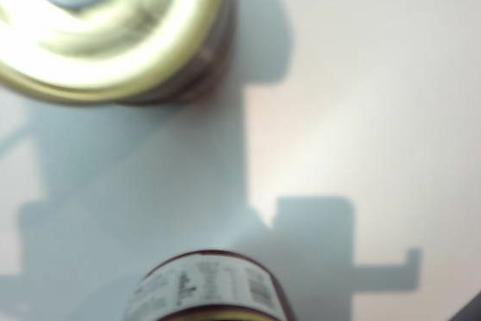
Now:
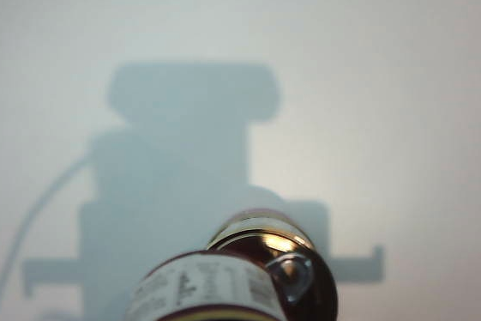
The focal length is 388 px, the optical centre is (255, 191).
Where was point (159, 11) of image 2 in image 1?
out of view
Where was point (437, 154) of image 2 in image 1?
out of view
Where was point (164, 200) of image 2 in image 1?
out of view
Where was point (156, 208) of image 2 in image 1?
out of view
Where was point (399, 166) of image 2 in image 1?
out of view
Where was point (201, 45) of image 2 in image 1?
out of view
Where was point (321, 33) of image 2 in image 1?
out of view
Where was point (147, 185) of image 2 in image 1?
out of view
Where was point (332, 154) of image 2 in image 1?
out of view
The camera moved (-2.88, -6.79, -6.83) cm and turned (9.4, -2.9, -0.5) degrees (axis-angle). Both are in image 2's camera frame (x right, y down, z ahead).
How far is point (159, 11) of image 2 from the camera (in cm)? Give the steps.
In image 1: out of view, so can't triangulate
Depth by eye ≈ 19.9 cm
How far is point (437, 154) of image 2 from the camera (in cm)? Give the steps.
In image 1: out of view, so can't triangulate
Depth by eye ≈ 20.4 cm
